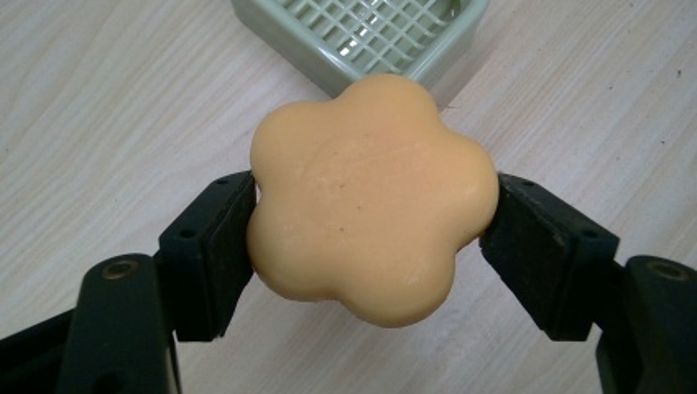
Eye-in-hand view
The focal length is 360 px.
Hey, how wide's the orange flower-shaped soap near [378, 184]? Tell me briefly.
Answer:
Best guess: 0.057 m.
